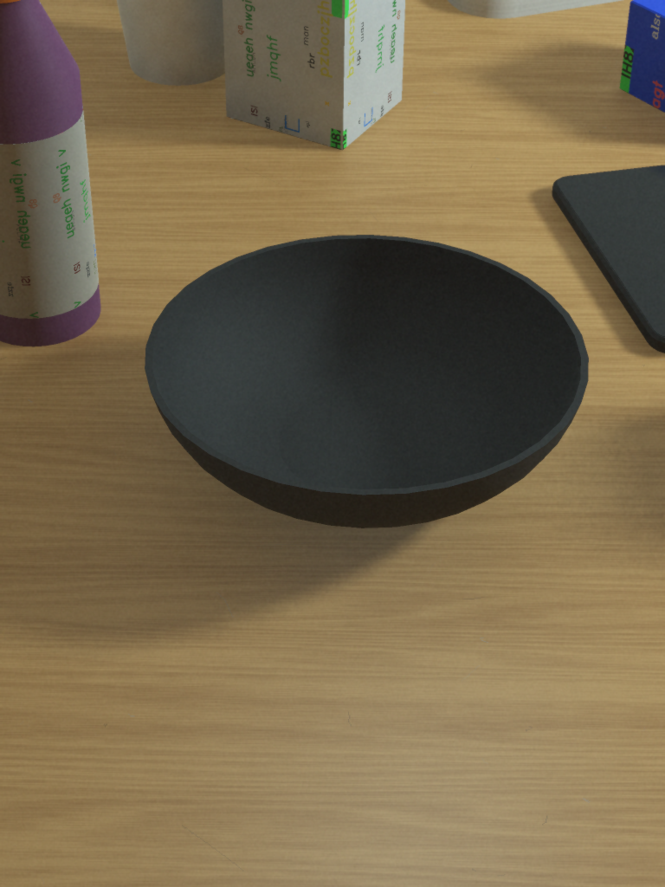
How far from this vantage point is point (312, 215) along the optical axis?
33.26 inches

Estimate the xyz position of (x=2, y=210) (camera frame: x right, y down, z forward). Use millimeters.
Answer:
(-137, -97, 713)

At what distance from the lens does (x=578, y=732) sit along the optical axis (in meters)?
0.583

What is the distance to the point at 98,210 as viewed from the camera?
0.847 metres

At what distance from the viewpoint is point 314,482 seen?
67.8cm

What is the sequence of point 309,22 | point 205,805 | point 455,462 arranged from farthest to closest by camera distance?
point 309,22 → point 455,462 → point 205,805

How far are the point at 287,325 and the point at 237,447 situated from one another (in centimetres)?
7.2

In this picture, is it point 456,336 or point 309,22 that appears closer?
point 456,336

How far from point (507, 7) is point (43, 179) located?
41.1 centimetres

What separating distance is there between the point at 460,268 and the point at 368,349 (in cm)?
5.2

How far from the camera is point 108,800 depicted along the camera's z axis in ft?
1.831

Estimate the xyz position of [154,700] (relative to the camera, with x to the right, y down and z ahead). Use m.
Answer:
(-0.061, 0.088, 0.593)

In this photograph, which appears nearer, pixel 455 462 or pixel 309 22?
pixel 455 462

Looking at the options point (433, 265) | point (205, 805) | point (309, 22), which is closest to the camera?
point (205, 805)

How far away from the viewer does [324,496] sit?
0.607 meters

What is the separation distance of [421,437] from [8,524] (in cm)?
16.9

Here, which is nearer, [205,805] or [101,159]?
[205,805]

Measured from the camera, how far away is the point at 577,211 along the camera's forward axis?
0.834m

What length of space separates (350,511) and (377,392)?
0.122m

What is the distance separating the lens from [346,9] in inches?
33.38

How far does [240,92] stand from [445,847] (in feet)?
1.599

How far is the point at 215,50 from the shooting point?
3.100 ft

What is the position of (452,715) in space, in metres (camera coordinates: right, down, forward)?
(0.041, 0.093, 0.589)
